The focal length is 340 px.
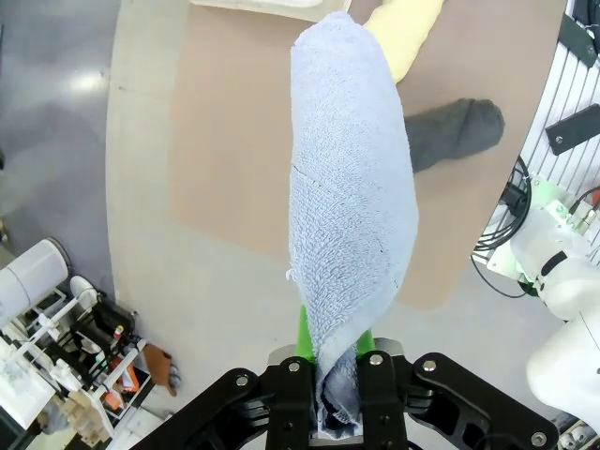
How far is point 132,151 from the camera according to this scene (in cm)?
168.7

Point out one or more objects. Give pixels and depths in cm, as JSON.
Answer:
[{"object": "light blue cone towel", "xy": [352, 207], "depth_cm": 13.6}]

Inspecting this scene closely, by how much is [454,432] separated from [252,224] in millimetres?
577

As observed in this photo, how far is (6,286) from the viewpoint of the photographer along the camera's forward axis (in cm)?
182.3

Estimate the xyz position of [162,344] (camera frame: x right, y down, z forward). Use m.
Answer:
(-1.072, 0.918, 2.444)

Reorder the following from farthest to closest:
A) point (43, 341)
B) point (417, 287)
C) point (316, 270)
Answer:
point (43, 341) > point (417, 287) > point (316, 270)

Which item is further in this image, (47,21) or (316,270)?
(47,21)

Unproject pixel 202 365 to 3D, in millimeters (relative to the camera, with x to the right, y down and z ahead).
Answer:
(-736, 1047, 2398)

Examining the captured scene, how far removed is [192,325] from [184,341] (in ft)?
0.776

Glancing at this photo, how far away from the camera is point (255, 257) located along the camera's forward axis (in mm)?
1763

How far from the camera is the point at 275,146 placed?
0.562 meters

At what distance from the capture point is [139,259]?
205.5cm

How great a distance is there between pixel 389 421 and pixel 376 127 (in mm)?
124

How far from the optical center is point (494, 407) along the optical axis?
0.077m

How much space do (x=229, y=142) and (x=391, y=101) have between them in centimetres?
45.7

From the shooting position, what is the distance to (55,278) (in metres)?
2.277

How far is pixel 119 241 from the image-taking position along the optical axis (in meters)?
2.043

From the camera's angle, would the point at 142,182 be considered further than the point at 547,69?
Yes
